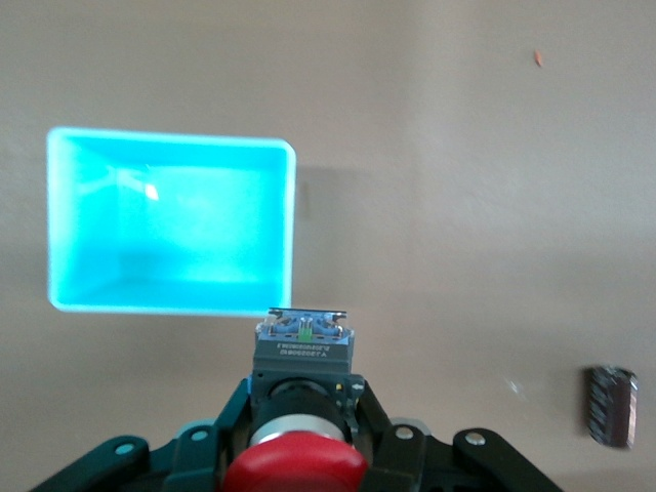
What is the distance between the camera and the surface at x=368, y=354?
Maybe 32.7cm.
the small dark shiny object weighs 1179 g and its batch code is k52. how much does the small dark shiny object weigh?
it weighs 1179 g.
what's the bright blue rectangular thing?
an open bin
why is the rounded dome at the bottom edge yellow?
it's not yellow, it's red
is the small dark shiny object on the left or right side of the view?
on the right
Which one is closer up, the surface at x=256, y=308 or the red mushroom-capped push button seen at x=297, y=463?
That would be the red mushroom-capped push button seen at x=297, y=463.
